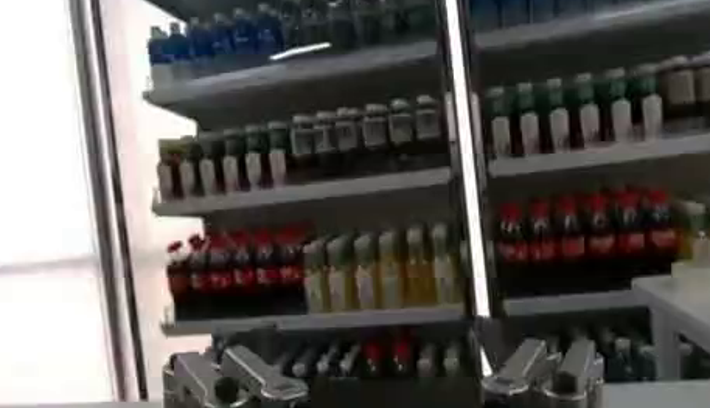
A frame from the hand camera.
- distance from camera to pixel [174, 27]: 1.60 m
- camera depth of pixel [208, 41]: 1.59 m
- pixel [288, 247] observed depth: 1.47 m
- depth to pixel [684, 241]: 1.22 m
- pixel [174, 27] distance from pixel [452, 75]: 0.91 m
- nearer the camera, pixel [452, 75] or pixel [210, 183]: Pixel [452, 75]
